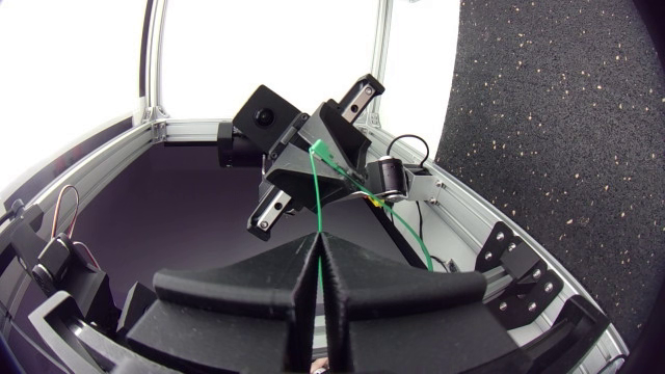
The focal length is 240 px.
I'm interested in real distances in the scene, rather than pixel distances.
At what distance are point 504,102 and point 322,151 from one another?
0.368 m

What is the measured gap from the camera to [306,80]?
0.731 m

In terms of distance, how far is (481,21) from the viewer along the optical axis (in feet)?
0.972

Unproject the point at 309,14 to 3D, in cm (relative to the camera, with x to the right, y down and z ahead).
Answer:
(-4.4, -51.9, 63.2)

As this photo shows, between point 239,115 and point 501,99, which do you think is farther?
point 501,99

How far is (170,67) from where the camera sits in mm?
602

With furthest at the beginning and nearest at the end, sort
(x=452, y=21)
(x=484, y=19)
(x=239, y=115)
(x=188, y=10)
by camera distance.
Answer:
(x=188, y=10), (x=452, y=21), (x=484, y=19), (x=239, y=115)

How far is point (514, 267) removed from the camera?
206 millimetres

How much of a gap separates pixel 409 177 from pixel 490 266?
0.776 ft

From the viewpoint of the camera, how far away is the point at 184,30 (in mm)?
561

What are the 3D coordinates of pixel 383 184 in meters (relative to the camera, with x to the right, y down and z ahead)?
(0.112, 0.017, 0.425)

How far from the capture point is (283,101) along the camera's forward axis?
19.1cm

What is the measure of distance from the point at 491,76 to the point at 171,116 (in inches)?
34.70

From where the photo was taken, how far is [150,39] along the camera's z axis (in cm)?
50.4

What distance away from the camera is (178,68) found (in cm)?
61.1

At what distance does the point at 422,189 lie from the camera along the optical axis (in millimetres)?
448

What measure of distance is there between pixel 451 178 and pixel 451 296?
1.456 ft

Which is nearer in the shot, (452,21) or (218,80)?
(452,21)

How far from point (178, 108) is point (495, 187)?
2.904 ft

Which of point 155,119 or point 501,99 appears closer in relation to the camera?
point 501,99

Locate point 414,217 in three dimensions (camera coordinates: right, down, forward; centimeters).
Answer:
(23.7, 11.0, 57.7)

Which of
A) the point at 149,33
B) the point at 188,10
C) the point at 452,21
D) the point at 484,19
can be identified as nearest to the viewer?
the point at 484,19

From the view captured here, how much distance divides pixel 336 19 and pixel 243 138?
0.643 metres
